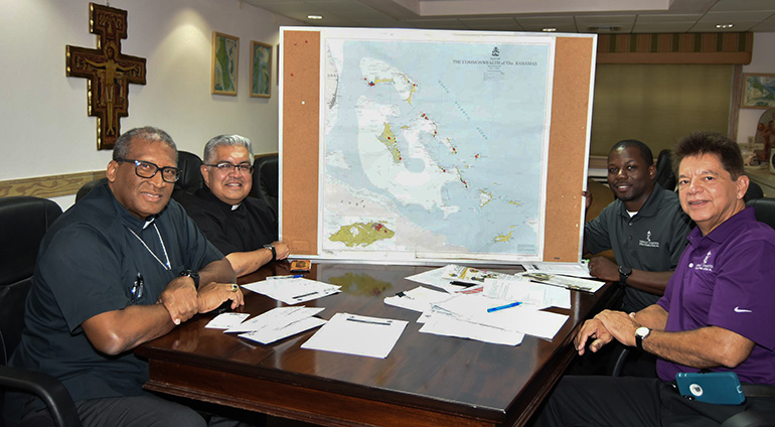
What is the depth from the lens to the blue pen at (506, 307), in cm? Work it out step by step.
Edge pixels: (487, 311), (522, 302)
Actual size across the view ≈ 11.5 cm
Apparent size = √((522 - 487)² + (311 - 302)²) = 36 px
Focal length ≈ 590 px
Depth = focal length · actual size / apparent size = 590 · 11.5 / 36 = 188.5 cm
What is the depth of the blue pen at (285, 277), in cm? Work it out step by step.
Edge pixels: (266, 278), (304, 275)
Actual size across the view ≈ 14.5 cm
Apparent size = √((304 - 266)² + (278 - 275)²) = 38 px
Depth = focal length · actual size / apparent size = 590 · 14.5 / 38 = 225.1 cm
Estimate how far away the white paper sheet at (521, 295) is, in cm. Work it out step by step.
Edge pixels: (483, 283), (571, 301)
Actual size across the view ≈ 31.2 cm
Apparent size = √((571 - 483)² + (301 - 283)²) = 90 px
Depth = focal length · actual size / apparent size = 590 · 31.2 / 90 = 204.5 cm
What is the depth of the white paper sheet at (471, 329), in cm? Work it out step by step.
Edge pixels: (418, 321), (523, 338)
Actual size across the view ≈ 30.1 cm
Apparent size = √((523 - 418)² + (338 - 321)²) = 106 px
Depth = focal length · actual size / apparent size = 590 · 30.1 / 106 = 167.5 cm
